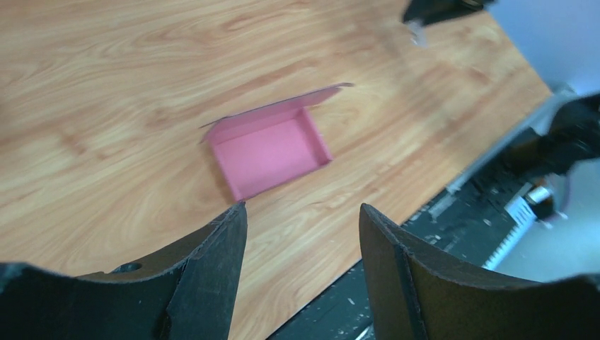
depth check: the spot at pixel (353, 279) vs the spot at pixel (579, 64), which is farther the spot at pixel (579, 64)
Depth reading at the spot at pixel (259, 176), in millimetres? 372 mm
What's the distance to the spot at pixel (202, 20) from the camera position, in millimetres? 414 mm
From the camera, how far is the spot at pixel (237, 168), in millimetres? 365 mm
